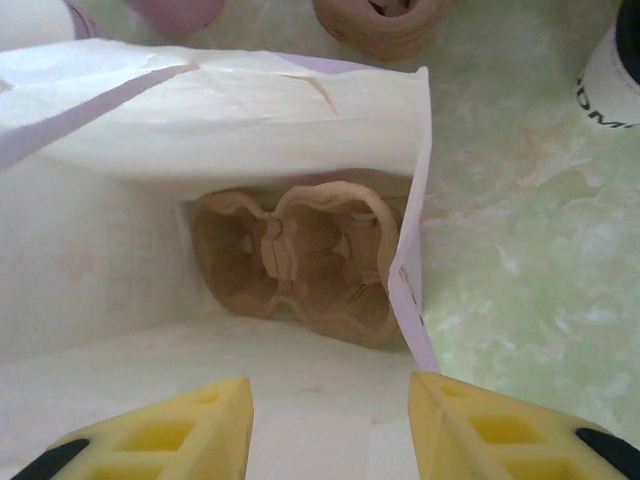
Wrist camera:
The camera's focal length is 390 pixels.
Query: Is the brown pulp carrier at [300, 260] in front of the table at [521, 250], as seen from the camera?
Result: yes
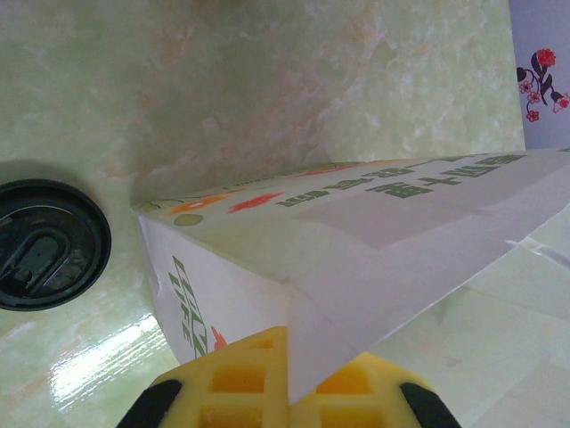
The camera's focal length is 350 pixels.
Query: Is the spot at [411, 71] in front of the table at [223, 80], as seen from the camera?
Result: no
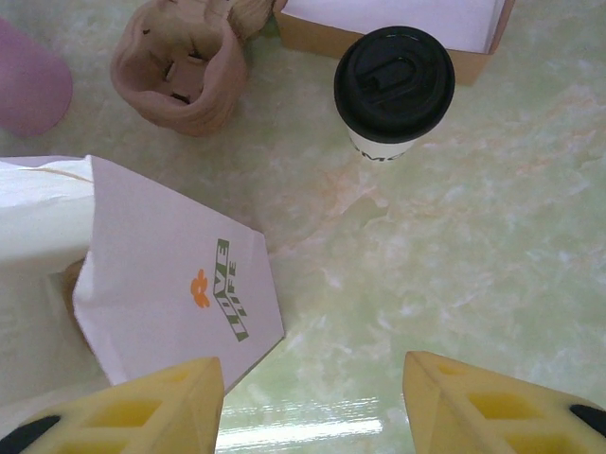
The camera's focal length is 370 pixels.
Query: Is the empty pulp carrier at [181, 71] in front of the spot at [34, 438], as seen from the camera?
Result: no
